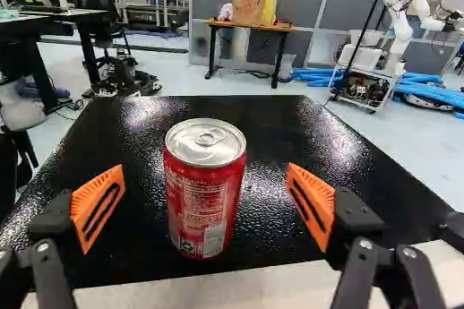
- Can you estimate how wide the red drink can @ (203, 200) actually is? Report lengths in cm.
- Approximately 5.4cm
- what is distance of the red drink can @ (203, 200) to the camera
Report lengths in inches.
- Approximately 5.6in
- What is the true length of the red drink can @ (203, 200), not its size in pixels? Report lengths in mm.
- Approximately 114mm
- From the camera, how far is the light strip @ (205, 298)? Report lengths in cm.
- Approximately 15.0cm
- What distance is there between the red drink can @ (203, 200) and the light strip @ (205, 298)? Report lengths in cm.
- Approximately 7.3cm
